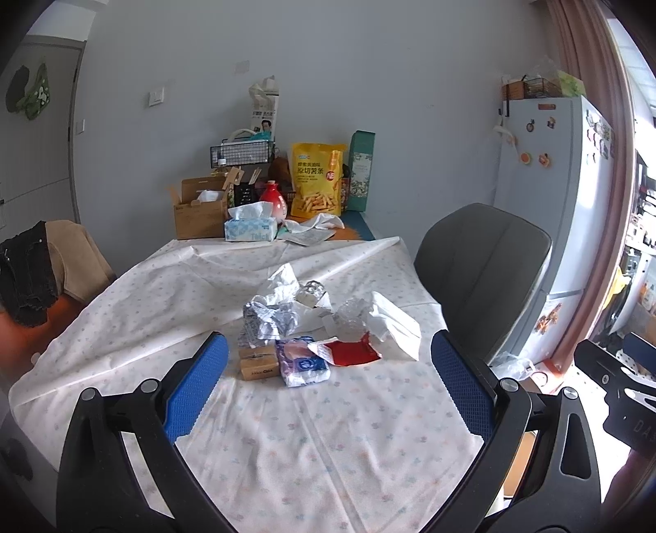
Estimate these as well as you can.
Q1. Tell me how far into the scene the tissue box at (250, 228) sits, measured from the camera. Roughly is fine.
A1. 26 inches

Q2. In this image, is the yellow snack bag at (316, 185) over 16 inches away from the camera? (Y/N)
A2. Y

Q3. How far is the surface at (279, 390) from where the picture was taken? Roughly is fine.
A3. 11 inches

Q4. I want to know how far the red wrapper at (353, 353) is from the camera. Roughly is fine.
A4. 13 inches

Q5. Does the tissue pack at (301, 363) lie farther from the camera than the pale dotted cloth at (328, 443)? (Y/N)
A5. Y

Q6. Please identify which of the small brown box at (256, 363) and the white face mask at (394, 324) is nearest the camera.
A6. the small brown box

